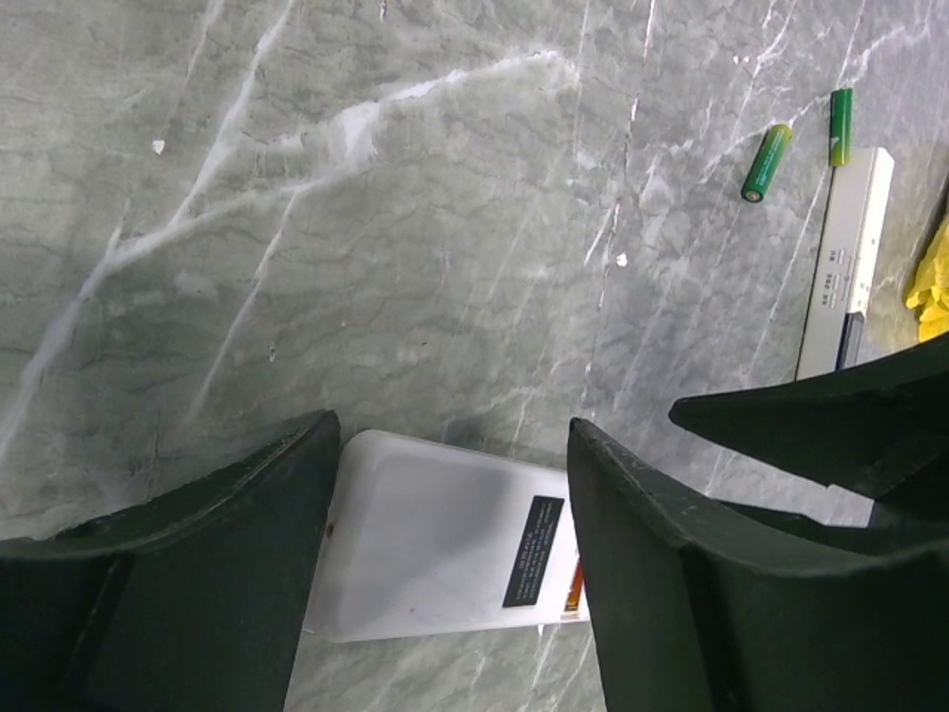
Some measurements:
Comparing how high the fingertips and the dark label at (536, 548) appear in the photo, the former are higher.
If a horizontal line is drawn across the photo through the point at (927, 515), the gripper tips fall above it.
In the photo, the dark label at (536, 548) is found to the right of the gripper.
